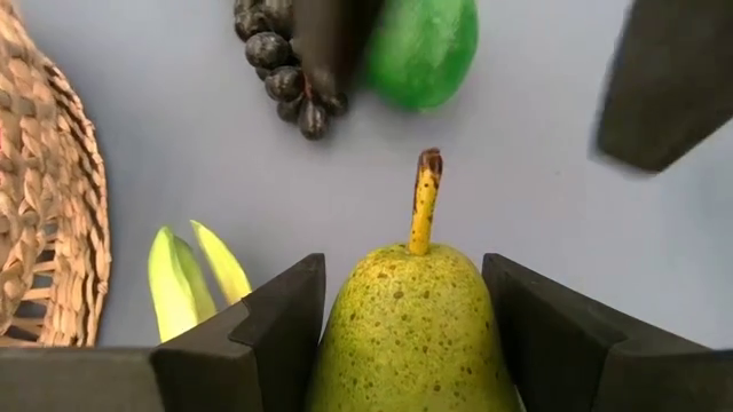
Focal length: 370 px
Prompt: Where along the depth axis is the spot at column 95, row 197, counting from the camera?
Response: 212 millimetres

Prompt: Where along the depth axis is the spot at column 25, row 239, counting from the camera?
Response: 159 millimetres

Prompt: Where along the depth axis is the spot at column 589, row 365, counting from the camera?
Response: 62 millimetres

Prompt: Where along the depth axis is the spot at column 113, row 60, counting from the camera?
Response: 241 millimetres

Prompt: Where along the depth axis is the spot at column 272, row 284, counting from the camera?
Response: 83 millimetres

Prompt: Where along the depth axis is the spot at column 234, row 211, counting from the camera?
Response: 216 millimetres

